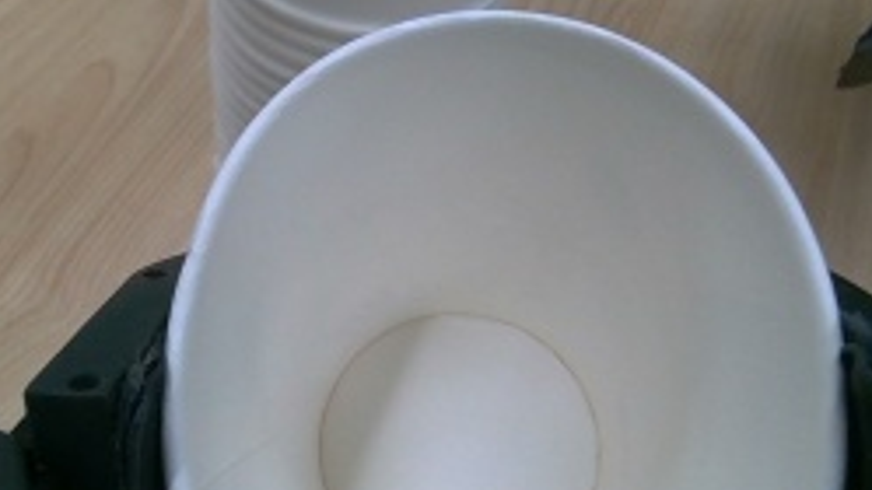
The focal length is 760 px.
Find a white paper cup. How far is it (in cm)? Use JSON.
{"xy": [506, 411], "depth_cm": 13.4}
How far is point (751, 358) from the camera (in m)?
0.09
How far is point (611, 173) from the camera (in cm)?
9.3
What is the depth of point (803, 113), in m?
0.33
